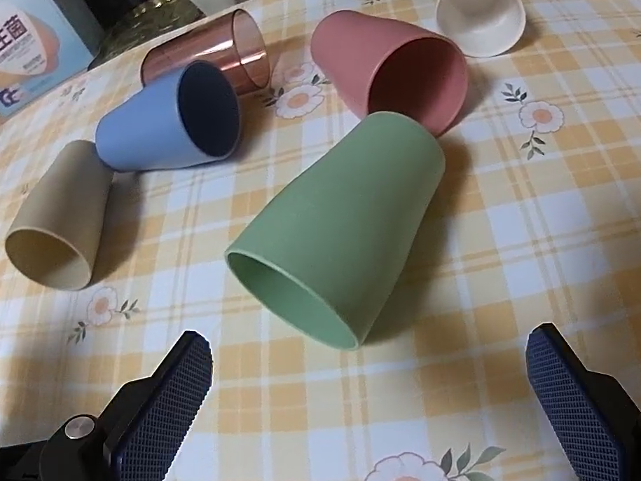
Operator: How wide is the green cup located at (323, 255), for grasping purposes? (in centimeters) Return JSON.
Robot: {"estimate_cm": 6.1}
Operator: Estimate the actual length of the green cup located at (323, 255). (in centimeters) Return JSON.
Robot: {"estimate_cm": 12.0}
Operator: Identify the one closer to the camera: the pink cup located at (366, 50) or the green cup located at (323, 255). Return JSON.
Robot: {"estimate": "green cup"}
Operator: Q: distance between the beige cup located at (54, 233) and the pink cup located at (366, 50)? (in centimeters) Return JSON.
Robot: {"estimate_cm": 22.5}
